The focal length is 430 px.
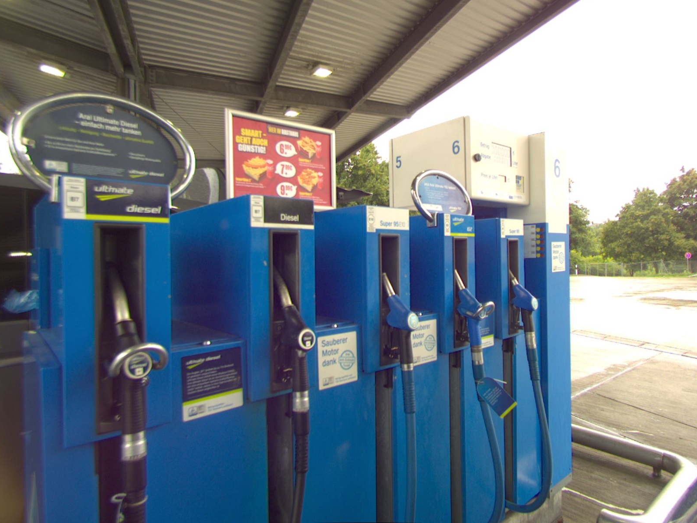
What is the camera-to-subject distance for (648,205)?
48468mm

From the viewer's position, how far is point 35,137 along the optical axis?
44.1ft

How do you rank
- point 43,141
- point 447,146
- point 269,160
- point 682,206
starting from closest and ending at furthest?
1. point 269,160
2. point 447,146
3. point 43,141
4. point 682,206

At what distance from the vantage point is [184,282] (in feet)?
7.70

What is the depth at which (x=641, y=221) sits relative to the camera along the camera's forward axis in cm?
4672

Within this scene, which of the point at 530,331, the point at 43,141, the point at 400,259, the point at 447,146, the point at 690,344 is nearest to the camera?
the point at 400,259

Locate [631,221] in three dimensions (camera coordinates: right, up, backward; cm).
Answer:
(3335, 457, -4942)

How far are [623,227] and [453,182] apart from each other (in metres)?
59.5

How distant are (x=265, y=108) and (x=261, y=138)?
14 centimetres

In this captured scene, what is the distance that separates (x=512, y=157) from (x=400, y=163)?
1.95 ft

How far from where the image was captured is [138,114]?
1.04 m

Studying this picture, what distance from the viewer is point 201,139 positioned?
1063mm

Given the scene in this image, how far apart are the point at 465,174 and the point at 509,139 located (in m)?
0.23

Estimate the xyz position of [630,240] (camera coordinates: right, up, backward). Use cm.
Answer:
(3384, 237, -5024)

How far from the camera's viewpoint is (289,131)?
1376 mm

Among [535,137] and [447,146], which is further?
[535,137]

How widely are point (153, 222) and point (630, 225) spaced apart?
5803 cm

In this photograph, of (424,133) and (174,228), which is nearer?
(174,228)

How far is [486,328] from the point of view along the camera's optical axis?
30.2 ft

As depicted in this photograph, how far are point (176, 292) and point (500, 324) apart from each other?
8.73m

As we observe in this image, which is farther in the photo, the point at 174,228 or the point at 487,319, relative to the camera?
the point at 487,319

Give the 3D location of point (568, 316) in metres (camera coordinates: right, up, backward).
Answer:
(5.61, -1.34, -10.75)

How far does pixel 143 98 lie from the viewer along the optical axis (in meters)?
1.03
